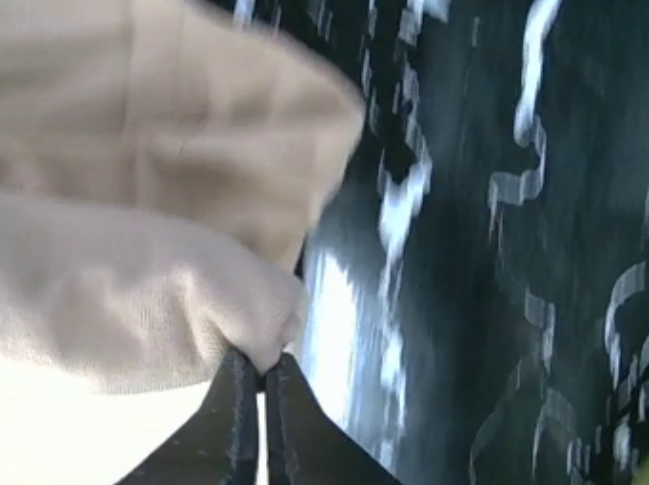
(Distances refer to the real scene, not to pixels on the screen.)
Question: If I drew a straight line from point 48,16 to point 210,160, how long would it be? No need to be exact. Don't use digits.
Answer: three inches

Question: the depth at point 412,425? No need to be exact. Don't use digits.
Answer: eleven inches

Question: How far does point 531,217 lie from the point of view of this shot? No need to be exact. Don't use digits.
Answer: ten inches

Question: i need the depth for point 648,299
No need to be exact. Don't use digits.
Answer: ten inches

